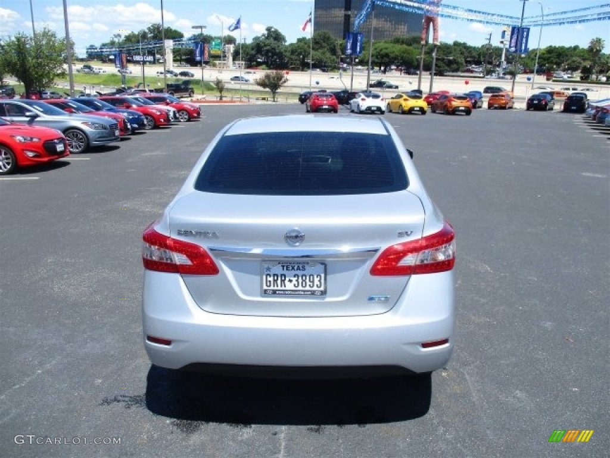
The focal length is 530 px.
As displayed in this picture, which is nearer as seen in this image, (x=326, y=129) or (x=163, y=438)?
(x=163, y=438)

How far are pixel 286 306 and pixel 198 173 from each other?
1177mm

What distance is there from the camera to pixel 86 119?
15438 millimetres

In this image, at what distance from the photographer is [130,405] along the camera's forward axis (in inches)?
131

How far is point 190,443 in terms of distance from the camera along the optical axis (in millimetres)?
2975

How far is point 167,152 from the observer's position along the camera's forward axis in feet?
51.8

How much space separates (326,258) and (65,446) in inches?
71.1

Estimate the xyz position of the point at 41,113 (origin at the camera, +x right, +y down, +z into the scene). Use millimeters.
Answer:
(-7482, -3272, 14992)

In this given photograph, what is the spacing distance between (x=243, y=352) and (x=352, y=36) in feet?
209

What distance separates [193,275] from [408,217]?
3.91 ft

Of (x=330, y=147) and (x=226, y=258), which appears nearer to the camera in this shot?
(x=226, y=258)

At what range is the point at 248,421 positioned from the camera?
3176mm

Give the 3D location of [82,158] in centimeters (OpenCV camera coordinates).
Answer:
(-600, -189, 1423)

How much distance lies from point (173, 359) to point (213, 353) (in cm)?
26

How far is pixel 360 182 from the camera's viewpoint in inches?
128

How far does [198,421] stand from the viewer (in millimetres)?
3180

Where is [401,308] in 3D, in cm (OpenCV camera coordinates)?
(52, 42, 281)

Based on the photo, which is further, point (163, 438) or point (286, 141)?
point (286, 141)

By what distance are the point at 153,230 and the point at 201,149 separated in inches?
550

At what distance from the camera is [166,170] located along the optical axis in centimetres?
1237

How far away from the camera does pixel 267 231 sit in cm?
272
